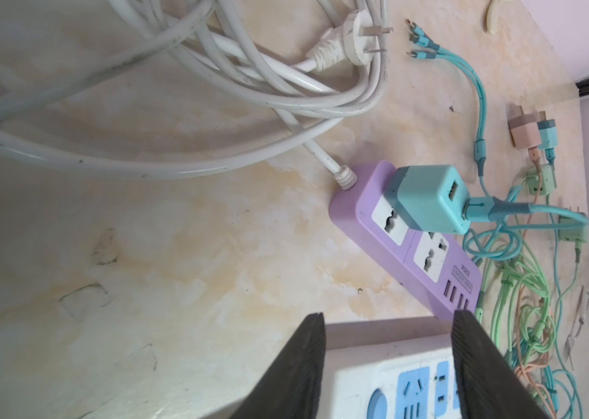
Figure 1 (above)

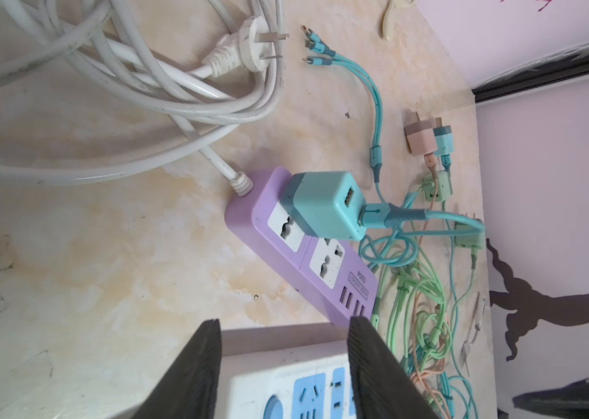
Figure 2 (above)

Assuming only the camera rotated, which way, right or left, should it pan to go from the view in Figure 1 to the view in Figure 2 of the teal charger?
Right

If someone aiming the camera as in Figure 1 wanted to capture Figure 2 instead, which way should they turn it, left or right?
Right

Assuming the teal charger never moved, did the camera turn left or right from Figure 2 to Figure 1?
Left

